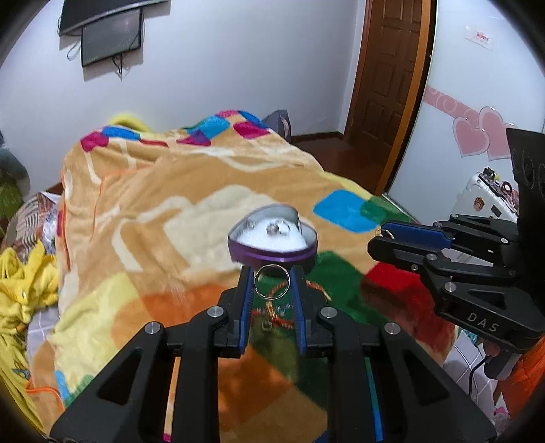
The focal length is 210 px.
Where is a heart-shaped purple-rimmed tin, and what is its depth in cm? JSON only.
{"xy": [254, 257], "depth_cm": 21.4}
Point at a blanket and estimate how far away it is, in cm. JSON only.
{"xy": [150, 207], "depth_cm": 29.0}
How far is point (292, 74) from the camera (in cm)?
140.5
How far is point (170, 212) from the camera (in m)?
0.291
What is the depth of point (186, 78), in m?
1.046
